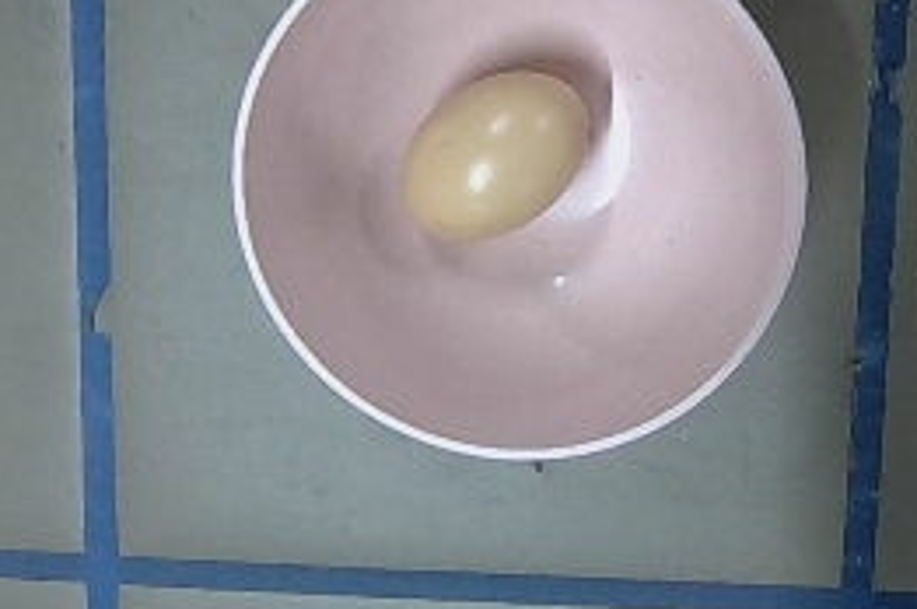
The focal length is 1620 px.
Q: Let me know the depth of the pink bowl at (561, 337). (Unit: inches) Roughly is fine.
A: 19 inches
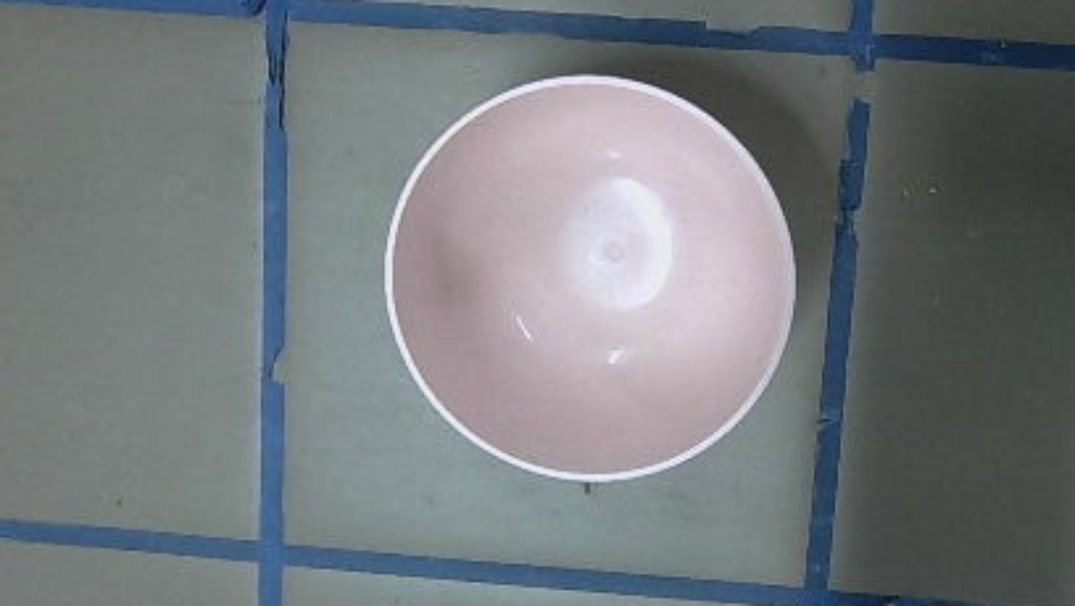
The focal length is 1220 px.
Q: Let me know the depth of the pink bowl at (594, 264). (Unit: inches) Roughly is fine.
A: 20 inches
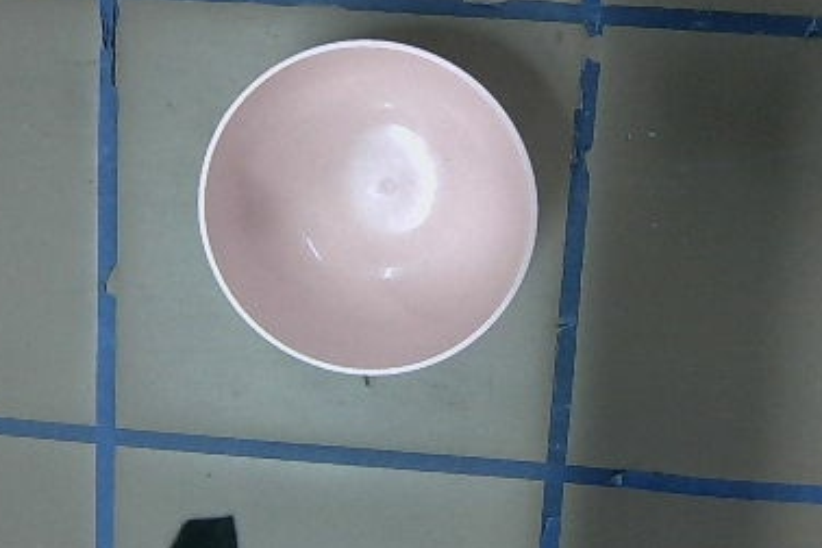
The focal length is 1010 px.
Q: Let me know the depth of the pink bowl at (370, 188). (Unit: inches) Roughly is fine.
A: 20 inches
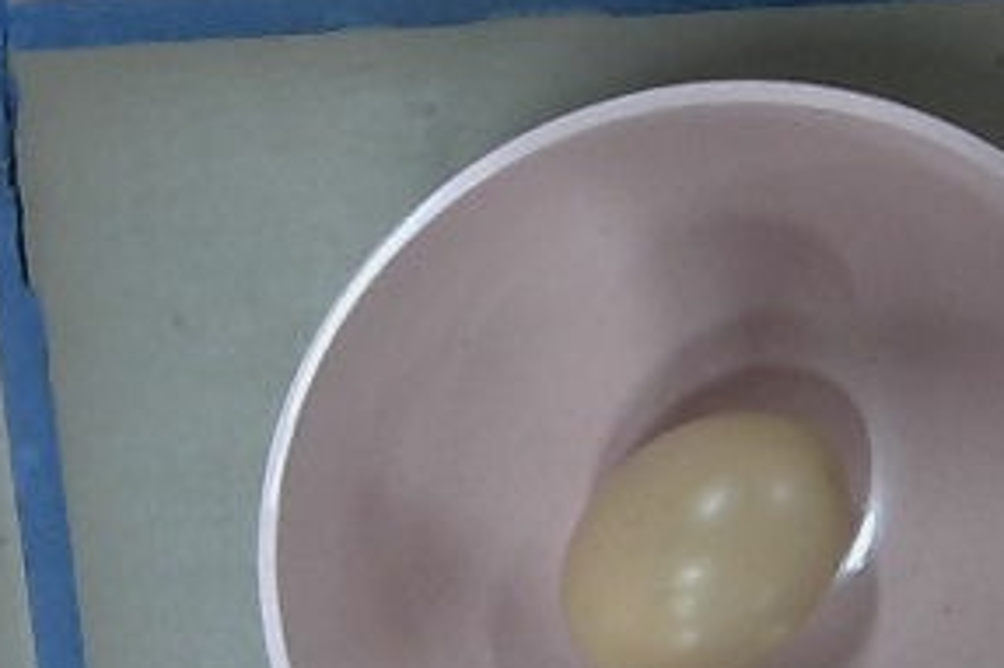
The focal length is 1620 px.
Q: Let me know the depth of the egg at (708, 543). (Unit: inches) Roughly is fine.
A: 11 inches
